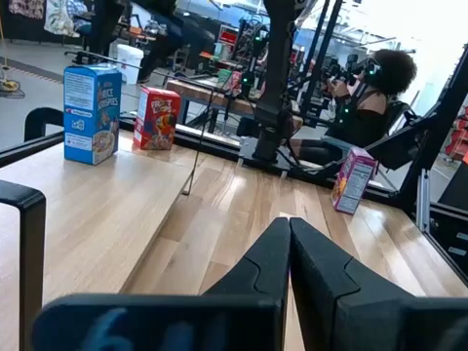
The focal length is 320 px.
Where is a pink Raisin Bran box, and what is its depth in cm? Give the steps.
Position in the image: (355, 174)
Opposite edges: (338, 210), (366, 151)
Size in pixels = sqrt((366 - 338)^2 + (210 - 151)^2) = 65 px
Physical size ≈ 13.2 cm
Depth = focal length * physical size / size in pixels = 320 * 13.2 / 65 = 65.0 cm
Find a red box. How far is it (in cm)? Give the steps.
Position in the image: (160, 101)
Opposite edges: (151, 148), (162, 90)
Size in pixels = sqrt((162 - 151)^2 + (148 - 90)^2) = 59 px
Physical size ≈ 12.5 cm
Depth = focal length * physical size / size in pixels = 320 * 12.5 / 59 = 67.8 cm
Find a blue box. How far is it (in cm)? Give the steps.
Position in the image: (91, 81)
Opposite edges: (93, 65), (93, 164)
Size in pixels = 164 - 65 = 99 px
Physical size ≈ 12.7 cm
Depth = focal length * physical size / size in pixels = 320 * 12.7 / 99 = 41.1 cm
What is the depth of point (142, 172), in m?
0.46
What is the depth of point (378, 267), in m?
0.49
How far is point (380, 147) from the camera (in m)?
0.76
